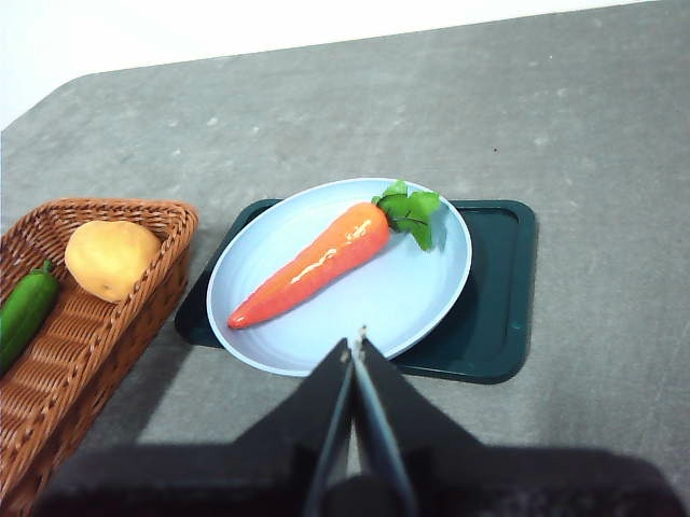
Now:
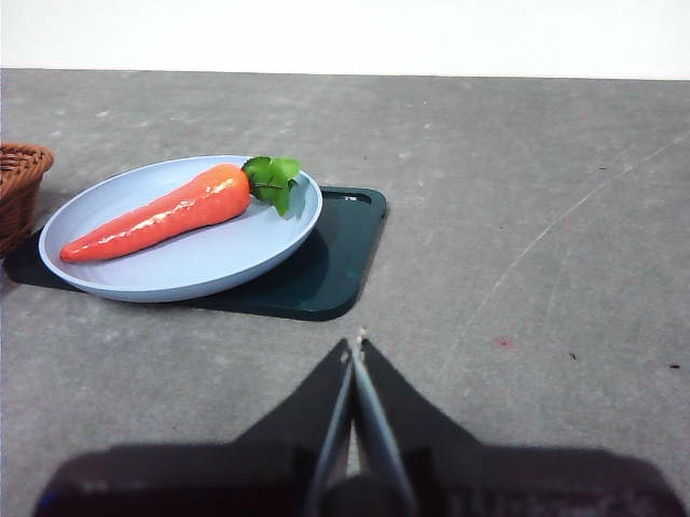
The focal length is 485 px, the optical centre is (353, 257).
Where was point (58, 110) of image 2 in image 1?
[170, 121]
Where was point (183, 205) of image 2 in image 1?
[329, 255]
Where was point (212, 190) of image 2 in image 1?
[353, 235]
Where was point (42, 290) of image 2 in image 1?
[215, 351]
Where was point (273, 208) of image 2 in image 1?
[411, 236]
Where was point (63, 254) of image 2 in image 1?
[230, 323]
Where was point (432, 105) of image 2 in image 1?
[561, 59]
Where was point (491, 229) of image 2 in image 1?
[667, 245]
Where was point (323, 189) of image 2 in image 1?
[460, 205]
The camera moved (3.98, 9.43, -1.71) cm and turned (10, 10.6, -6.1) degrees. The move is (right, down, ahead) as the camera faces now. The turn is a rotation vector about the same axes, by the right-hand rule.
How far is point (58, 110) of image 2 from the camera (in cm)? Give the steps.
Match in image 1: (170, 121)
Lens distortion: small
With the camera's turn undone = (170, 121) rotated by (-10, -10.6, 6.1) degrees = (81, 177)
Shift in y = 177 - 110 = 67 px
Pixels from centre = 177 - 257 = -80 px
Depth = (focal length * move down - pixels from centre * move ahead) / shift = (485 * 9.43 - (-80) * (-1.71)) / 67 = (4573.55 - 136.8) / 67 = 4436.75 / 67 = 66.2 cm
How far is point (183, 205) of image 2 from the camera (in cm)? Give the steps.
Match in image 1: (329, 255)
Lens distortion: small
With the camera's turn undone = (329, 255) rotated by (-10, -10.6, 6.1) degrees = (232, 334)
Shift in y = 334 - 205 = 129 px
Pixels from centre = 334 - 257 = 77 px
Depth = (focal length * move down - pixels from centre * move ahead) / shift = (485 * 9.43 - 77 * (-1.71)) / 129 = (4573.55 - (-131.67)) / 129 = 4705.22 / 129 = 36.5 cm
